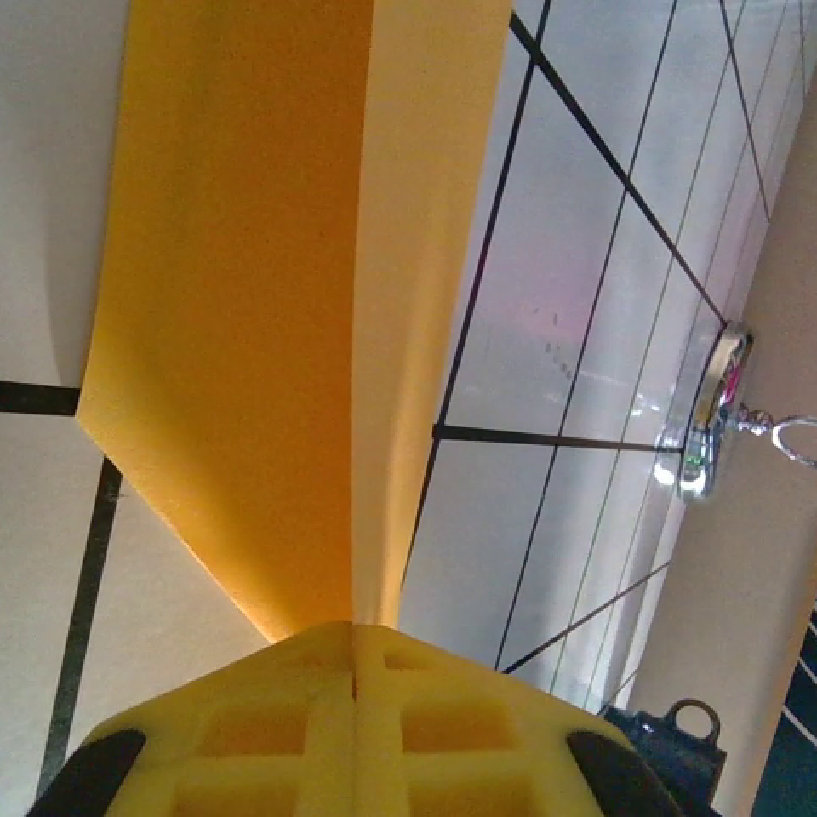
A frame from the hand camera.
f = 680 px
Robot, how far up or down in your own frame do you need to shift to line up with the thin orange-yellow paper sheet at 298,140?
Up: 0.064 meters
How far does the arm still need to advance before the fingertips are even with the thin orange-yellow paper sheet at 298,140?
Around 0.044 meters
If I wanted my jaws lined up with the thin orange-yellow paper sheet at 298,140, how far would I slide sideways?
Left: 0.007 meters
